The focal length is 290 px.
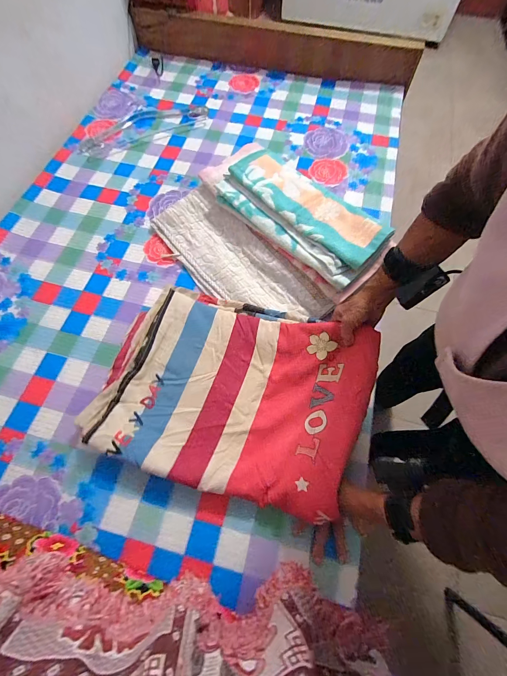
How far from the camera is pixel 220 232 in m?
0.746

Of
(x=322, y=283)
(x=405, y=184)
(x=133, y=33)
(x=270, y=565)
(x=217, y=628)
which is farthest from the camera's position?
(x=405, y=184)

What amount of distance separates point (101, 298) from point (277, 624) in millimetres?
673

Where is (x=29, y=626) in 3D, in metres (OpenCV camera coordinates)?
(-0.225, 0.291, 0.293)

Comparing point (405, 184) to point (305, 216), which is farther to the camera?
point (405, 184)

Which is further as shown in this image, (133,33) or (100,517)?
(133,33)

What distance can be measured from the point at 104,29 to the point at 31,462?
1.325m

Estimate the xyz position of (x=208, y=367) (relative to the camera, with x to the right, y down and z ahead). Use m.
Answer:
(-0.091, 0.061, 0.592)

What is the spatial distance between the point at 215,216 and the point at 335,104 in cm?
65.2

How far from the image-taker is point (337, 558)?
19.54 inches

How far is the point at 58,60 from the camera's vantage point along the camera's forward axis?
3.194 ft

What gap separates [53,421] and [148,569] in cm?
32.4

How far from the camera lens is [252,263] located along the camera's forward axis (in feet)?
2.346

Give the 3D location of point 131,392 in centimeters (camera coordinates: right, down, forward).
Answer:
(-23.9, 10.7, 56.9)

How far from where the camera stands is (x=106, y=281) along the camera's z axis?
70.7cm

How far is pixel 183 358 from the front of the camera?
602mm

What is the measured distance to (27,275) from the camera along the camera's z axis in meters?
0.699

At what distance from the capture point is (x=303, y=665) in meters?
0.277

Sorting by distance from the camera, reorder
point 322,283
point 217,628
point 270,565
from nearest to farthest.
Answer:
point 217,628 < point 270,565 < point 322,283

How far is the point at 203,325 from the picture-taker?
2.073ft

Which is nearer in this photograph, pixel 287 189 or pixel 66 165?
pixel 287 189

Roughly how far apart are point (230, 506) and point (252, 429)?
0.461ft

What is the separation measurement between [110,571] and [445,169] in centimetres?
263.9
